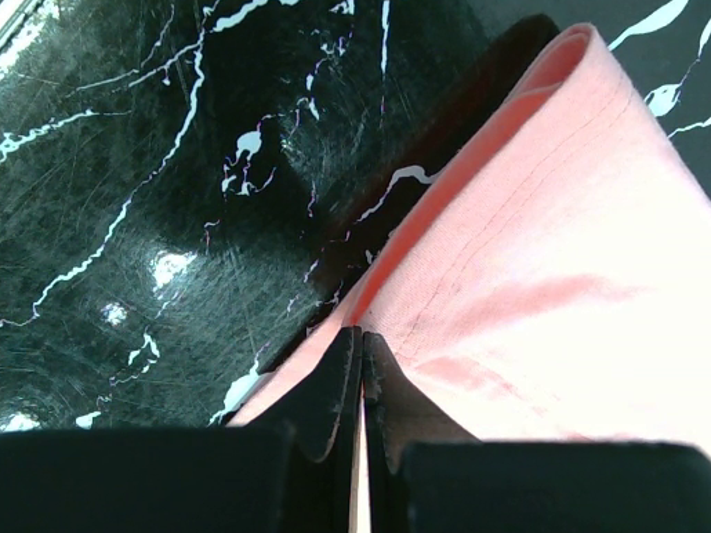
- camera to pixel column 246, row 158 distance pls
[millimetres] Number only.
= 144
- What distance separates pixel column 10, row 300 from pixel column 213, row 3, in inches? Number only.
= 3.7
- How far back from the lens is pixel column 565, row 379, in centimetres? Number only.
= 22.5
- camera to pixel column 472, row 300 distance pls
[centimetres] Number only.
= 18.3
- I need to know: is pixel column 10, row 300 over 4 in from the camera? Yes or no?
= Yes
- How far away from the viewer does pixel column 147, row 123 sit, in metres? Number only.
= 0.133
